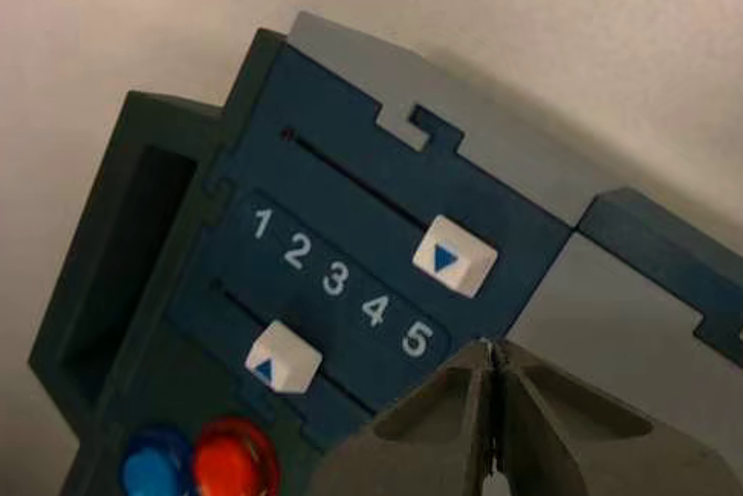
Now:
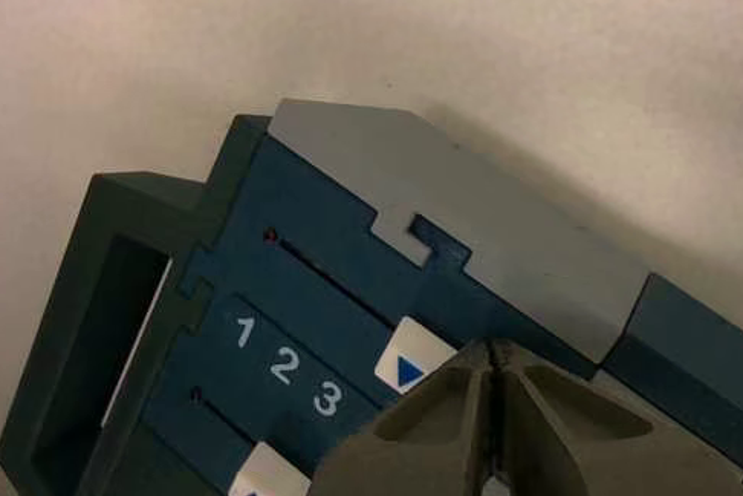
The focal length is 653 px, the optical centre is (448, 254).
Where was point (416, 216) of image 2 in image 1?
[417, 107]
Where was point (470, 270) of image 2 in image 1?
[462, 150]
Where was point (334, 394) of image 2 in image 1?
[341, 273]
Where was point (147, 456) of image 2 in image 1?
[170, 349]
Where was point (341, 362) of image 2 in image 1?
[349, 243]
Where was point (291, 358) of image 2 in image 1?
[303, 244]
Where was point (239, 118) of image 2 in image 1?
[260, 32]
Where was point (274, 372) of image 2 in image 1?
[287, 258]
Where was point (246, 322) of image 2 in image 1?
[264, 213]
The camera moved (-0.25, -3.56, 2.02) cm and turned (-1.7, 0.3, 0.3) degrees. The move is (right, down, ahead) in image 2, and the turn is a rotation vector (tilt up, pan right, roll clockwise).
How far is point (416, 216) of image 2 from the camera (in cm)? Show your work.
Same point in image 1: (417, 107)
Lens distortion: small
Corrected for the turn = (417, 107) rotated by (1.7, -0.3, -0.3) degrees = (413, 87)
Shift in y = 87 - 216 = -129 px
Pixels from centre = 87 - 254 = -167 px
Depth = (focal length × move down - pixels from centre × move ahead) / shift = (653 × (-3.56) - (-167) × 2.02) / (-129) = (-2324.68 - (-337.34)) / (-129) = -1987.34 / (-129) = 15.4 cm
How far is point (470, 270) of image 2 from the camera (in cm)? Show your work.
Same point in image 1: (462, 150)
Lens distortion: small
Corrected for the turn = (462, 150) rotated by (1.7, -0.3, -0.3) degrees = (458, 130)
Shift in y = 130 - 270 = -140 px
Pixels from centre = 130 - 254 = -124 px
Depth = (focal length × move down - pixels from centre × move ahead) / shift = (653 × (-3.56) - (-124) × 2.02) / (-140) = (-2324.68 - (-250.48)) / (-140) = -2074.2 / (-140) = 14.8 cm
